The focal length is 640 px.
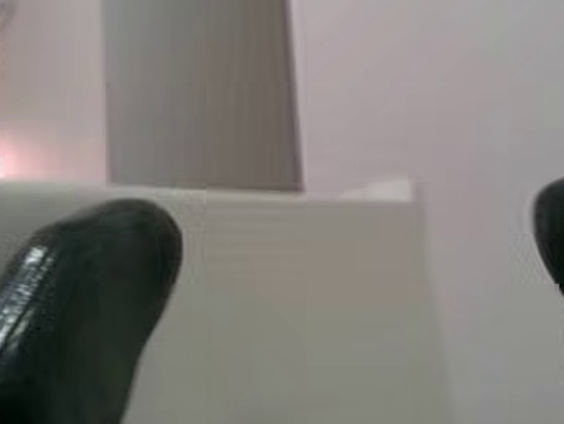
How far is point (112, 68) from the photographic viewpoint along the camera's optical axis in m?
0.870

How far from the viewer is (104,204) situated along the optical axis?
9.8 centimetres

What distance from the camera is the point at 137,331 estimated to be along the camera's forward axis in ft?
0.317

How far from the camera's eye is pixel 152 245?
3.80 inches

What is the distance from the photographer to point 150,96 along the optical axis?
88.4cm

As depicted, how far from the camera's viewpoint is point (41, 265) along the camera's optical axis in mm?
70

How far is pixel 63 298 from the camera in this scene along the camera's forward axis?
6.9cm

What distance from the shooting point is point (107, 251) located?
0.079m

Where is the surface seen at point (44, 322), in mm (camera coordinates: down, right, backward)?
(11, -24, -67)

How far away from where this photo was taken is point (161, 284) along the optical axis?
0.105m
